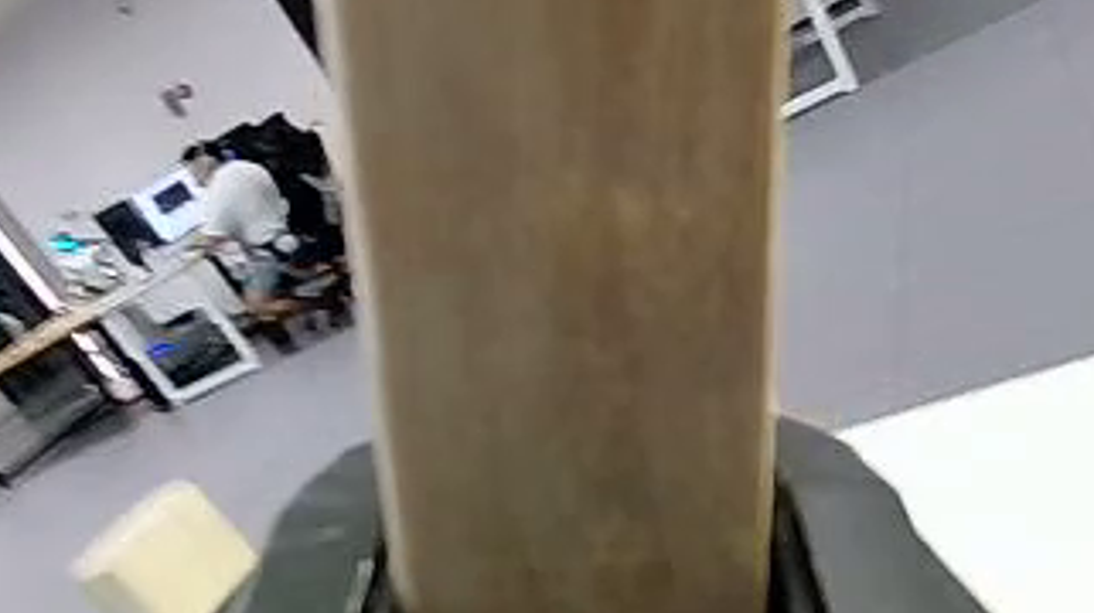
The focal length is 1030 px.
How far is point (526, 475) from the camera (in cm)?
6.4
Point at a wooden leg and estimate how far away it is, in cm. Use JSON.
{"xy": [557, 35], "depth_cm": 5.8}
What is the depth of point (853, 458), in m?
0.078
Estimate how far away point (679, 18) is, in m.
0.058
